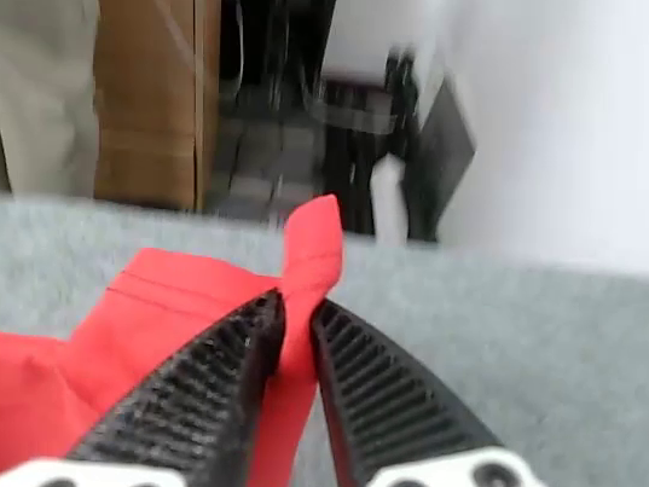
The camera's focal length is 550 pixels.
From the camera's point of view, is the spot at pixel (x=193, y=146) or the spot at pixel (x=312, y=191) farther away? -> spot at pixel (x=312, y=191)
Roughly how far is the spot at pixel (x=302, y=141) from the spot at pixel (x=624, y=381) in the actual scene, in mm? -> 1185
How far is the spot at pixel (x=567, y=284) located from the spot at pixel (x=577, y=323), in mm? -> 42
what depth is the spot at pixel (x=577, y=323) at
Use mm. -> 496
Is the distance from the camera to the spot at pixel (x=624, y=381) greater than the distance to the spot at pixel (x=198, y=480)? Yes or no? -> Yes.
